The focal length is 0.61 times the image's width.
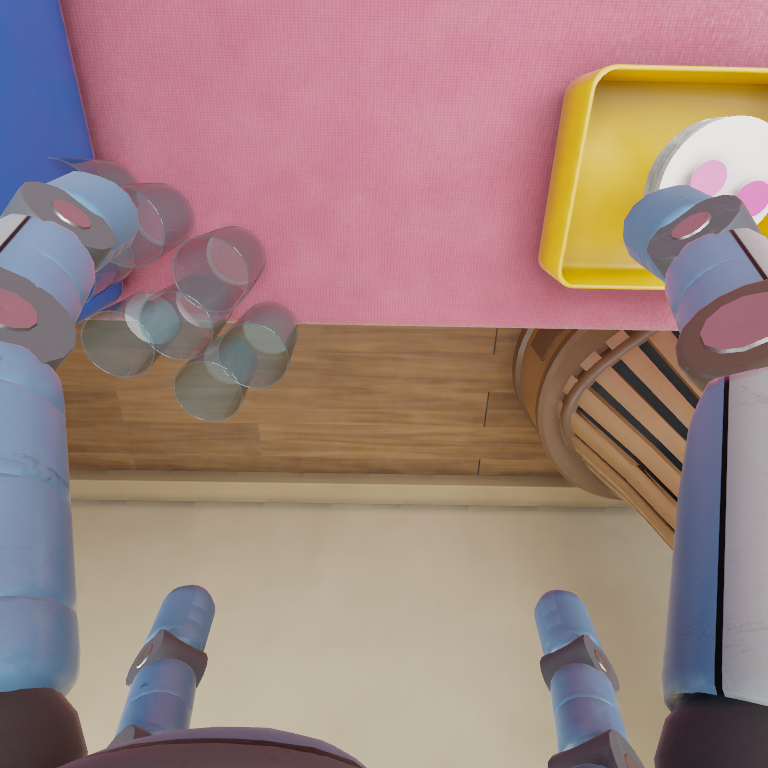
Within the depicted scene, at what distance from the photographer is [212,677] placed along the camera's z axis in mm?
1030

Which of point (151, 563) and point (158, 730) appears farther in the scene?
point (151, 563)

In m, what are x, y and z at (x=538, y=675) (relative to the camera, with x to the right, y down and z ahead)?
(0.337, 0.636, 1.048)

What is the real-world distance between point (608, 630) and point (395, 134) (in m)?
1.199

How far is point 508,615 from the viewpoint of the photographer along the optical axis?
1.181 metres

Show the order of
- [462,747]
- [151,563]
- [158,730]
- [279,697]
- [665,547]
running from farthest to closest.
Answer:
1. [665,547]
2. [151,563]
3. [279,697]
4. [462,747]
5. [158,730]

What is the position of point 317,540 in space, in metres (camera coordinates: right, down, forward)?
(-0.192, 0.453, 1.391)

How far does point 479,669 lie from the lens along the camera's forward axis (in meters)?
1.058

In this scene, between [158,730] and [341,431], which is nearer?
[158,730]

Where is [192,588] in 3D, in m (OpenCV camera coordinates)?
(-0.079, 0.085, 0.199)

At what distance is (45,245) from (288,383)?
1.334 m

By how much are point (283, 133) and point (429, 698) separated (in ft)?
3.483

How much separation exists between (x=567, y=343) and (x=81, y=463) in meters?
1.489

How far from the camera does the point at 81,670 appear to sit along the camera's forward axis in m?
1.038

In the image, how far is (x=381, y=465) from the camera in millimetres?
1539

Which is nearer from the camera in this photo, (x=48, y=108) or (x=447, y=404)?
(x=48, y=108)

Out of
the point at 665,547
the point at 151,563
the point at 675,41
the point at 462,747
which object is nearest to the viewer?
the point at 675,41

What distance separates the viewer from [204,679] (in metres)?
1.026

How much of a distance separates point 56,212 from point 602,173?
0.500 metres

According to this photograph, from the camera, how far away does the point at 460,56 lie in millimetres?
435

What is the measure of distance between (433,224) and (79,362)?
1.278 metres

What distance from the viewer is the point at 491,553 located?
136.0 cm

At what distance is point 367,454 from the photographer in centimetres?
152.0
